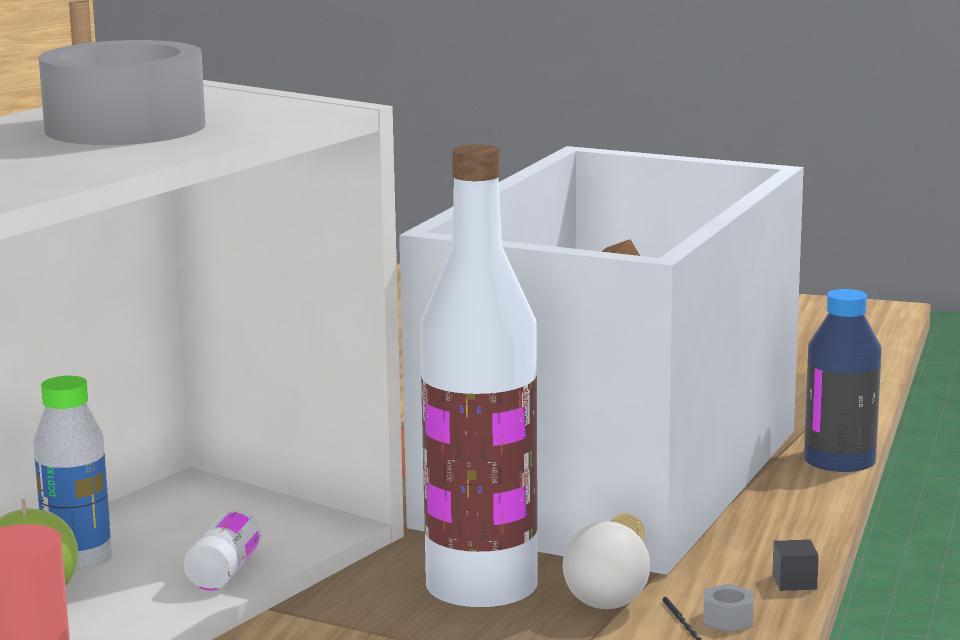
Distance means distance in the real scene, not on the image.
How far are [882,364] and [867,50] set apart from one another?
2.246 metres

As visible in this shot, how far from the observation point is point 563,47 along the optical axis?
13.287 ft

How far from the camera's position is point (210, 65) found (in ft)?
13.800

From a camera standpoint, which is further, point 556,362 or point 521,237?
point 521,237

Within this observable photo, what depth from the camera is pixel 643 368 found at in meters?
1.341

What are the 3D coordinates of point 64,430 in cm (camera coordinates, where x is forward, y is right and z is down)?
(133.5, -27.6, 7.3)

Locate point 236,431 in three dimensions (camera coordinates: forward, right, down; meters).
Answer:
(1.501, -0.182, 0.083)

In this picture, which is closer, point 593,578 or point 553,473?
point 593,578

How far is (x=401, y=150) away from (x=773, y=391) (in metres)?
2.674

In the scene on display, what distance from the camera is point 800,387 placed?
5.700 ft

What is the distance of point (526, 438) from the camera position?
1.314m

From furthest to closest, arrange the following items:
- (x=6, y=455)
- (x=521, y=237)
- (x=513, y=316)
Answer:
(x=521, y=237) > (x=6, y=455) > (x=513, y=316)

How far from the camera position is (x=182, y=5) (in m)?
4.179

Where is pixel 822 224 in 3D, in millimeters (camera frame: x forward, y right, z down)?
(4056, 690, -192)

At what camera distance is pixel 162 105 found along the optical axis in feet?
4.109

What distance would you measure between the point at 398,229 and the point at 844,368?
2750mm

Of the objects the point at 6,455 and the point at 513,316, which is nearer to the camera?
the point at 513,316

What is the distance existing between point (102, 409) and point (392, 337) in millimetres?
227

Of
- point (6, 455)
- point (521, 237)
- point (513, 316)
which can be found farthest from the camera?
point (521, 237)

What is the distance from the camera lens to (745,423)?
4.945 feet

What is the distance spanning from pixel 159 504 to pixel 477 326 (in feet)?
1.081

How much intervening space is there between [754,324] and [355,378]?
1.003 ft

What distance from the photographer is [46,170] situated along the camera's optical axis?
1.186 m
